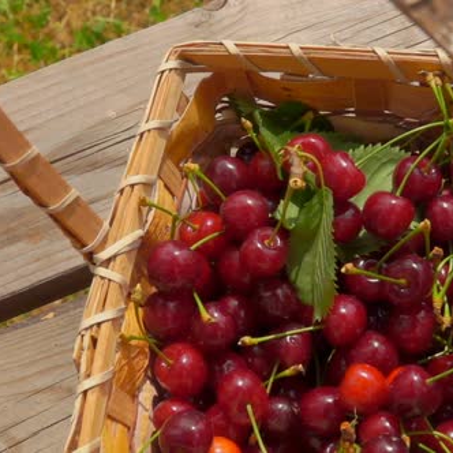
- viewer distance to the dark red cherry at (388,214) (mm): 527
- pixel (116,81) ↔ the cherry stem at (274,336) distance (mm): 194
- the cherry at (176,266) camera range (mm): 530
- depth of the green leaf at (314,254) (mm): 528
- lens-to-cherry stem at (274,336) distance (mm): 526
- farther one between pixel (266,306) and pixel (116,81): pixel (116,81)
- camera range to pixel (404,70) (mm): 542
